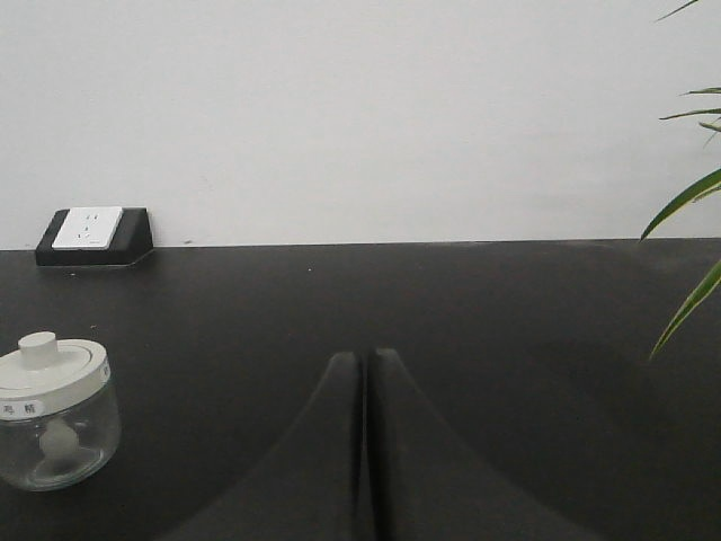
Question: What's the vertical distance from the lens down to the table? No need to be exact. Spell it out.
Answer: twenty-seven centimetres

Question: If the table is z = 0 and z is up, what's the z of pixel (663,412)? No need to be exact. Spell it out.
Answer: zero centimetres

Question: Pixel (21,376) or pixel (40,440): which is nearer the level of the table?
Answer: pixel (40,440)

